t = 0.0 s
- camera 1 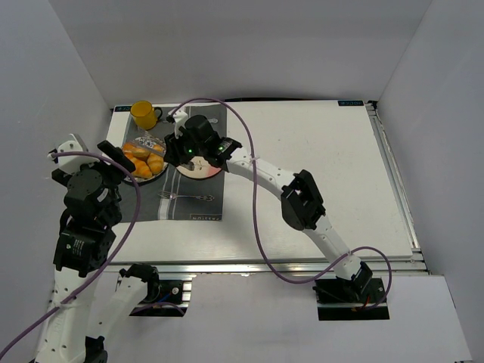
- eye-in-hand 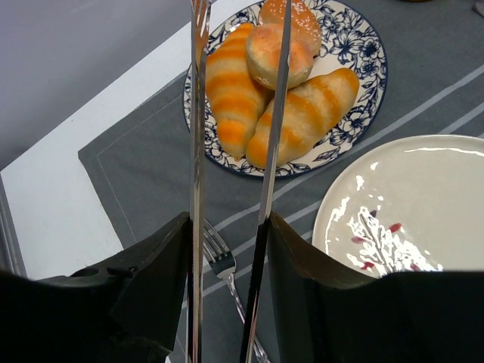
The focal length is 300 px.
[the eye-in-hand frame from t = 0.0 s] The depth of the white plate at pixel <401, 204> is 26.0 cm.
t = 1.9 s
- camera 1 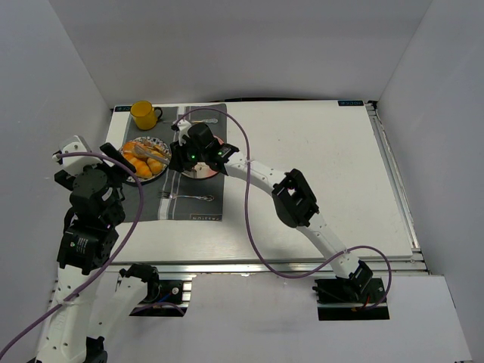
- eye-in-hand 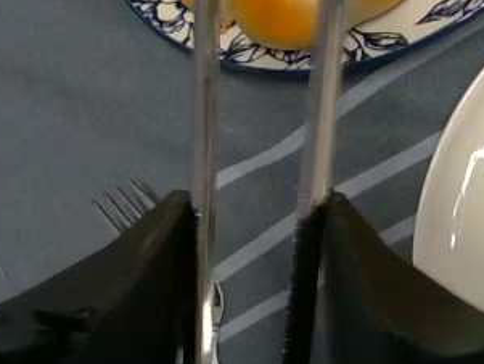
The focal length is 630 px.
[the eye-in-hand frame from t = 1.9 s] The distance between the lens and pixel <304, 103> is 23.7 cm.
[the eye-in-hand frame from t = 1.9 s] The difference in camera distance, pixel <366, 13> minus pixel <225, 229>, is -3.3 cm.
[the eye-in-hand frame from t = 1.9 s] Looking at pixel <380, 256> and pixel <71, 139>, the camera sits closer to pixel <380, 256>.
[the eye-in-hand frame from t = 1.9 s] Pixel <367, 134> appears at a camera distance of 22.5 cm.
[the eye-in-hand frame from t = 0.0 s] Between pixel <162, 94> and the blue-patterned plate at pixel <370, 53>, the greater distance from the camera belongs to pixel <162, 94>.
